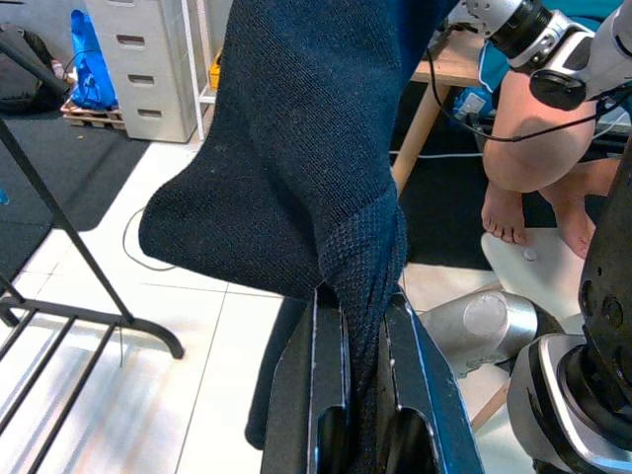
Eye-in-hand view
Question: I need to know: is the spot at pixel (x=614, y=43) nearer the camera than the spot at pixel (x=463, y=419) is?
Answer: no

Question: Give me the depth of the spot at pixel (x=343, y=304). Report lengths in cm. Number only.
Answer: 8.0

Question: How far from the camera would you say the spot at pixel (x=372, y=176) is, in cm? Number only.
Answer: 9.0

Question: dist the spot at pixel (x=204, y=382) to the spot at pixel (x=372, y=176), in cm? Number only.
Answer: 104.3

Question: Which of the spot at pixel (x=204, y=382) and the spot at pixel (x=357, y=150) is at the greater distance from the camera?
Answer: spot at pixel (x=204, y=382)

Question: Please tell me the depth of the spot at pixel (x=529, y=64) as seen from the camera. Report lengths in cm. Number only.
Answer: 45.8

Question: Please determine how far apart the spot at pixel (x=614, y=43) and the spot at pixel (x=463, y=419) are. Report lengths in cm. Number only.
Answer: 46.6

